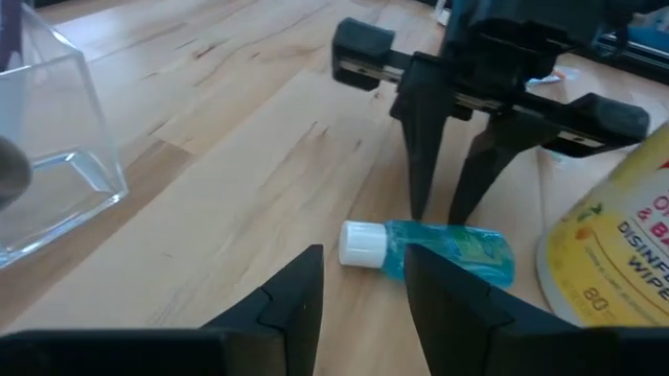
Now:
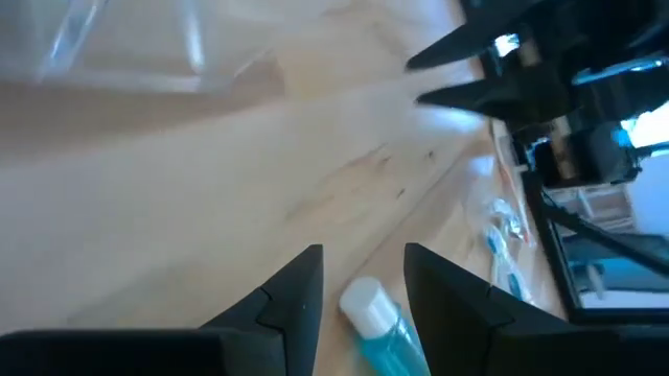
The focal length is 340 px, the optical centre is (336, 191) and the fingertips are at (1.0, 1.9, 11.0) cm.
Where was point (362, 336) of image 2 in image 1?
[378, 268]
